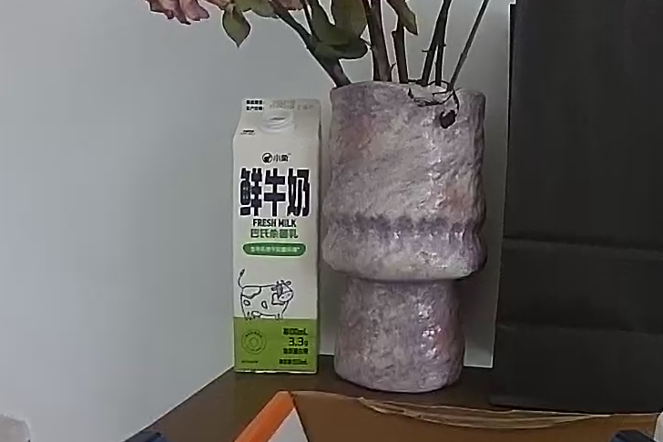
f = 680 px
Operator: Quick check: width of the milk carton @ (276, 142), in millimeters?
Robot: 70 millimeters
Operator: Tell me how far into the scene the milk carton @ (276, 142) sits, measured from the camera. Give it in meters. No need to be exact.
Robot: 0.55 meters
